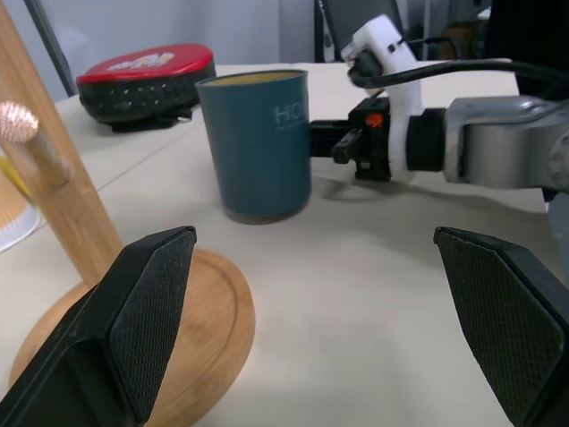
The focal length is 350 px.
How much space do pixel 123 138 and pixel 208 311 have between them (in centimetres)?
36.9

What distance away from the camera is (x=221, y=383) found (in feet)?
0.55

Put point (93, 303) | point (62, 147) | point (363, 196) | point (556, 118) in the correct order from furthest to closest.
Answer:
1. point (363, 196)
2. point (556, 118)
3. point (62, 147)
4. point (93, 303)

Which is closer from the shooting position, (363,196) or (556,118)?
(556,118)

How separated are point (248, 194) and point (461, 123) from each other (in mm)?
155

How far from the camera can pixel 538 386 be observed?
2.41 inches

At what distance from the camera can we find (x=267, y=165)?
0.817ft

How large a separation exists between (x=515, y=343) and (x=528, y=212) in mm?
226

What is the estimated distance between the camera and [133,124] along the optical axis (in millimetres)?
481

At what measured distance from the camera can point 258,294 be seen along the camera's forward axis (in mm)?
218

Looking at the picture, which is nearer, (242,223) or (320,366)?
(320,366)

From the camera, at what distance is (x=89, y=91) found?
1.447 feet

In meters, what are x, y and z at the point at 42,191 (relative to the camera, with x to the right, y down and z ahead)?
(-0.089, -0.008, 0.129)

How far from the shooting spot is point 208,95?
23.2cm

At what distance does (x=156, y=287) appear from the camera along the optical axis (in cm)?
7.4

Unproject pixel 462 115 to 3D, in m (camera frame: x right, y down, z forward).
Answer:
(0.120, -0.067, 0.238)

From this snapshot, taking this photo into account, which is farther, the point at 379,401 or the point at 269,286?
the point at 269,286

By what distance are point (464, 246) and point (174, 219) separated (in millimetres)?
247

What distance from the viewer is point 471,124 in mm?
231

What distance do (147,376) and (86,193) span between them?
102 mm

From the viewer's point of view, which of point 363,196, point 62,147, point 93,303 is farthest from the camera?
point 363,196

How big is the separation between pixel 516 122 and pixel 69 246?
256 millimetres

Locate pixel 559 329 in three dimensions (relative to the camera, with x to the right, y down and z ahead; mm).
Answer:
(46, 19, 58)
